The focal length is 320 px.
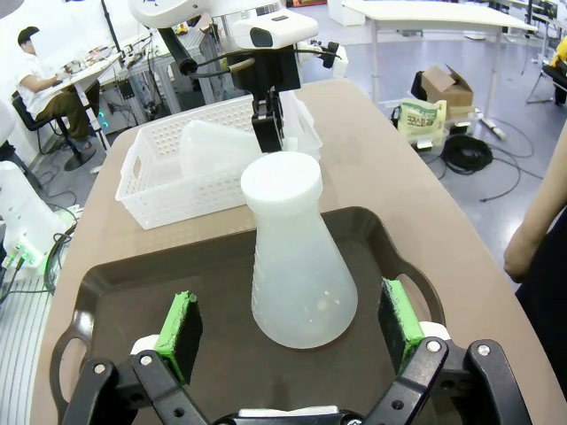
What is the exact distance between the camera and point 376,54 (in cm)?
176.6

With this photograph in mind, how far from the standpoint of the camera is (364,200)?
0.42 meters

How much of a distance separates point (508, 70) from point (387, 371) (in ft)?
13.57

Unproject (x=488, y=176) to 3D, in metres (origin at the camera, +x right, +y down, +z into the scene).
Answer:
(1.254, -0.273, 1.689)

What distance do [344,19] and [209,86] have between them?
3.35 metres

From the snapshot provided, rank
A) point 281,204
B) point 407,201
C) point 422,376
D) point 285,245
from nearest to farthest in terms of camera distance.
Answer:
point 422,376 < point 281,204 < point 285,245 < point 407,201

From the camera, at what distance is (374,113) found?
586 mm

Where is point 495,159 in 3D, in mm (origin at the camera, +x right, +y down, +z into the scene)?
(1398, -406, 1785)

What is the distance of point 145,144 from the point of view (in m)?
0.53

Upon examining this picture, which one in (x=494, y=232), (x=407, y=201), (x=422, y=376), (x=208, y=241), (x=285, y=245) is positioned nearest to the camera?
(x=422, y=376)

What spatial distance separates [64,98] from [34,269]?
7.561ft

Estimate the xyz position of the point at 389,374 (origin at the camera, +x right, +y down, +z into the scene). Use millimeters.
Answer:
(94, 138, 256)

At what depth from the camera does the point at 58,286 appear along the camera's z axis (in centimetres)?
39.8

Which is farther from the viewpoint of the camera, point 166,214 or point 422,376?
point 166,214

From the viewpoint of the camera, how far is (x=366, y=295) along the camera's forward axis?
1.045 ft

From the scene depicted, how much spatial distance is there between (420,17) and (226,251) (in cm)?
161.2

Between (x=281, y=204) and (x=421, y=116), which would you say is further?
(x=421, y=116)

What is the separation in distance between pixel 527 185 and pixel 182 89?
2758 millimetres

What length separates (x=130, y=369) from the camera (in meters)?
0.09

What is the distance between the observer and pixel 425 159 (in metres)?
1.86

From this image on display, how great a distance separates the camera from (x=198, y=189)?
411 millimetres

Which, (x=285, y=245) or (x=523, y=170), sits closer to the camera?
(x=285, y=245)

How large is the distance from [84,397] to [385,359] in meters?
0.26
